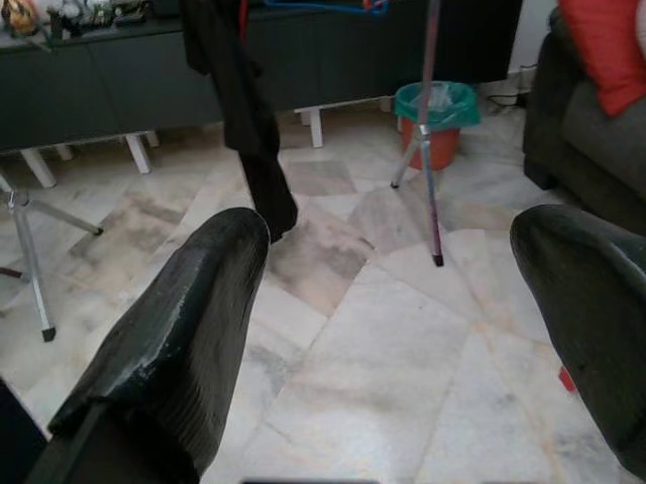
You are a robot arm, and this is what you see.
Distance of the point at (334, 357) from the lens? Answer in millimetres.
907 millimetres.
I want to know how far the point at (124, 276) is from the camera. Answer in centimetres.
114.9 centimetres.
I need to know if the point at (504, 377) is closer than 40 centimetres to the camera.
No.
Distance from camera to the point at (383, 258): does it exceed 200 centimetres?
No.
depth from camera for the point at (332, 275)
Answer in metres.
1.086 metres.
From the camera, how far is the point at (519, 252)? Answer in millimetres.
100 millimetres.
